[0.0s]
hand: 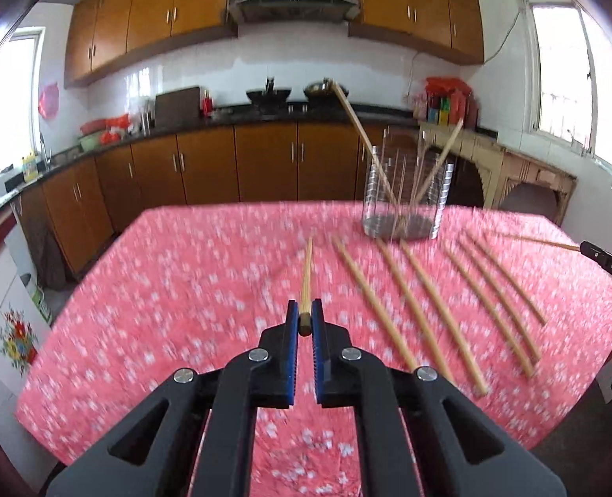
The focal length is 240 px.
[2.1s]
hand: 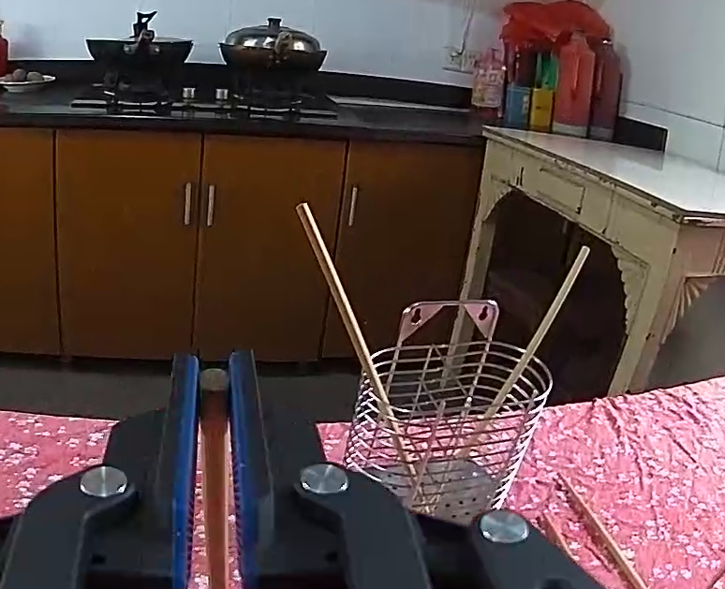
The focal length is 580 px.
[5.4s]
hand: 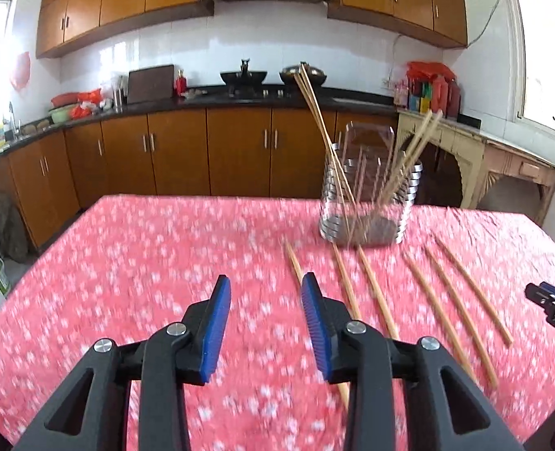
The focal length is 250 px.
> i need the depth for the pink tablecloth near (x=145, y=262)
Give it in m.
In this image, the depth of the pink tablecloth near (x=145, y=262) is roughly 0.31 m.
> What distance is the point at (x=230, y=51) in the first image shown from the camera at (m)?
The camera depth at the point at (x=230, y=51) in the first image shown is 1.39 m.
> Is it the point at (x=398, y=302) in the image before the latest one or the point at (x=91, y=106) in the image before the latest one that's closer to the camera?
Between the point at (x=398, y=302) in the image before the latest one and the point at (x=91, y=106) in the image before the latest one, the one more in the foreground is the point at (x=91, y=106) in the image before the latest one.
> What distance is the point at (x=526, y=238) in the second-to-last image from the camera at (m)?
Looking through the camera, the point at (x=526, y=238) in the second-to-last image is about 1.71 m away.
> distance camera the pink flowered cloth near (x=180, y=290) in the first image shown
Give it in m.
The camera depth at the pink flowered cloth near (x=180, y=290) in the first image shown is 0.27 m.
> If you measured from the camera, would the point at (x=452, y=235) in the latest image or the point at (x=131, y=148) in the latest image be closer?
Of the two, the point at (x=452, y=235) in the latest image and the point at (x=131, y=148) in the latest image, the one nearest the camera is the point at (x=452, y=235) in the latest image.
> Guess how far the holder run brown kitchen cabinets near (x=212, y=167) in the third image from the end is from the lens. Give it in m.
The estimated depth of the holder run brown kitchen cabinets near (x=212, y=167) in the third image from the end from the camera is 1.39 m.
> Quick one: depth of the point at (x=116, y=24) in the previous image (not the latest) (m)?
The camera is separated from the point at (x=116, y=24) in the previous image (not the latest) by 1.64 m.
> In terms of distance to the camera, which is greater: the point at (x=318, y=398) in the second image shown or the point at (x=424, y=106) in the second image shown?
Measured from the camera, the farther of the point at (x=318, y=398) in the second image shown and the point at (x=424, y=106) in the second image shown is the point at (x=424, y=106) in the second image shown.
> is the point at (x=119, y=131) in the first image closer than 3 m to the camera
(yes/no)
Yes
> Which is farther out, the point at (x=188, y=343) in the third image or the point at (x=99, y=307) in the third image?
Of the point at (x=188, y=343) in the third image and the point at (x=99, y=307) in the third image, the more distant from the viewpoint is the point at (x=99, y=307) in the third image.
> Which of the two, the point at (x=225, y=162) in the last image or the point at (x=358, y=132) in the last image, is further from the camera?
Between the point at (x=225, y=162) in the last image and the point at (x=358, y=132) in the last image, the greater distance from the camera belongs to the point at (x=225, y=162) in the last image.
